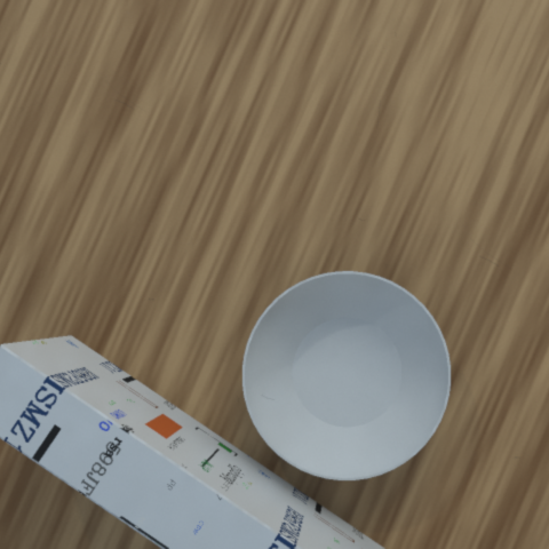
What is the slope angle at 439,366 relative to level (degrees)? 57°
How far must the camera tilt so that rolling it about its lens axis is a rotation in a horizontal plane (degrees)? 5°
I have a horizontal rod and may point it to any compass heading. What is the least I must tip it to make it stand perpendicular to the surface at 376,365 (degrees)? 90°
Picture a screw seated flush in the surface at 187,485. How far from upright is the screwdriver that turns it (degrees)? 0°
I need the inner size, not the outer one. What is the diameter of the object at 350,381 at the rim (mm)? 88 millimetres
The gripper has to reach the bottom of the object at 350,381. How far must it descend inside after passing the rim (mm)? 22 millimetres
